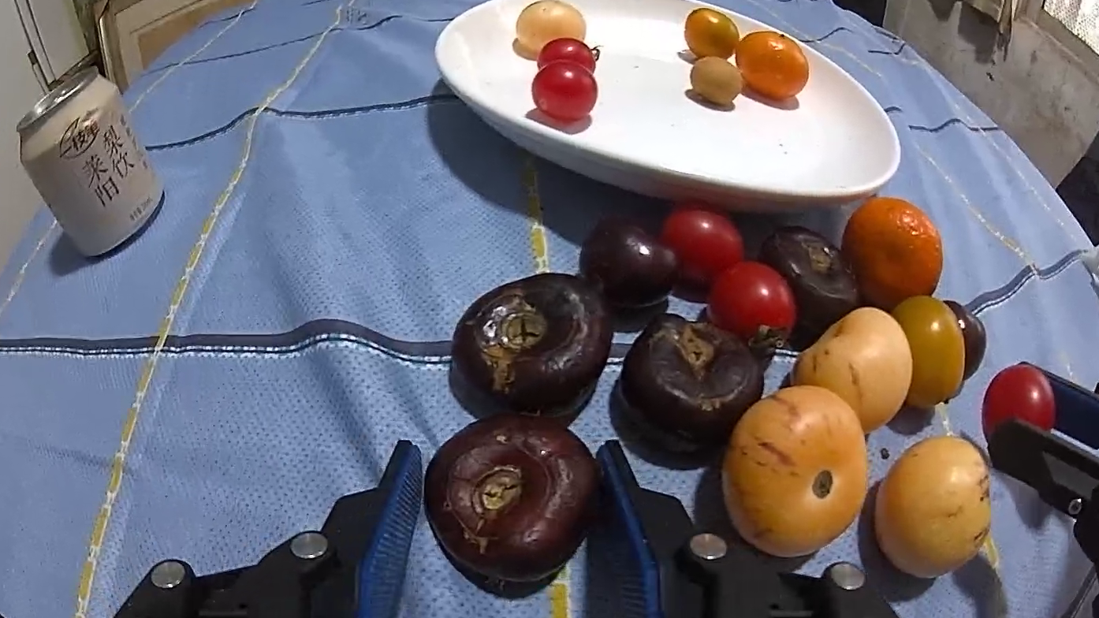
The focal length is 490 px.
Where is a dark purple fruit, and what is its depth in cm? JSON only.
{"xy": [509, 489], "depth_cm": 10.5}
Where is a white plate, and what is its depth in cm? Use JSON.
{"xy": [828, 148], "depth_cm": 20.7}
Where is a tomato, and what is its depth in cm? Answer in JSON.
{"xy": [566, 91], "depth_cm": 19.4}
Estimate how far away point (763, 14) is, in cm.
39.0
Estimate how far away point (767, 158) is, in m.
0.201
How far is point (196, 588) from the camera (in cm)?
6.4
